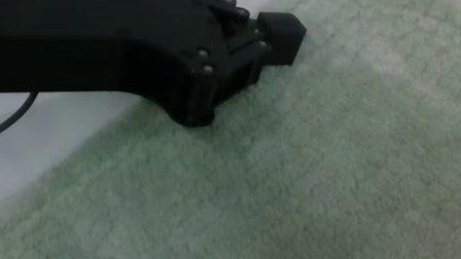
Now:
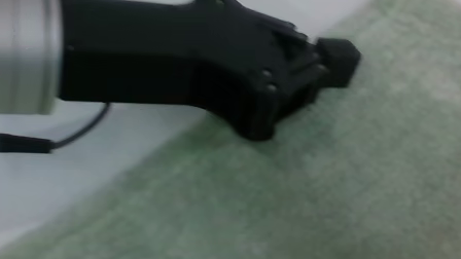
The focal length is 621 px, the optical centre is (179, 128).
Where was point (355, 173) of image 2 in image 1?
[295, 155]
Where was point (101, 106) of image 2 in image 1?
[27, 95]
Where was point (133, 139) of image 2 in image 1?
[62, 132]
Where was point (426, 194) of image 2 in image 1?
[370, 174]
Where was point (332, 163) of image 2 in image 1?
[272, 146]
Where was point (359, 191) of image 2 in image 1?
[300, 174]
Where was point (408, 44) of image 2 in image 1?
[347, 16]
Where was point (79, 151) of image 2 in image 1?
[4, 148]
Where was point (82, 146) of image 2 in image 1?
[8, 142]
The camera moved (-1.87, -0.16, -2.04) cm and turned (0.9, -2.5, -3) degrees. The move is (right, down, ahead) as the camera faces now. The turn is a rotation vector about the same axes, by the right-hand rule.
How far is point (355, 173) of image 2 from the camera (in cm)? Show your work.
Match in image 1: (295, 155)
Lens distortion: small
Corrected for the turn = (295, 155) rotated by (-0.9, 2.5, 3) degrees = (322, 172)
Parallax in x = 322 - 355 = -33 px
Pixels from centre = 322 - 179 = 143 px
Depth = (focal length × move right - pixels from centre × move ahead) / parallax = (621 × (-1.87) - 143 × (-2.04)) / (-33) = (-1161.27 - (-291.72)) / (-33) = -869.55 / (-33) = 26.3 cm
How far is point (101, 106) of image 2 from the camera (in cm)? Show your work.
Match in image 1: (27, 95)
Lens distortion: small
Corrected for the turn = (27, 95) rotated by (-0.9, 2.5, 3) degrees = (57, 98)
Parallax in x = 57 - 101 = -44 px
Pixels from centre = 57 - 179 = -122 px
Depth = (focal length × move right - pixels from centre × move ahead) / parallax = (621 × (-1.87) - (-122) × (-2.04)) / (-44) = (-1161.27 - 248.88) / (-44) = -1410.15 / (-44) = 32.0 cm
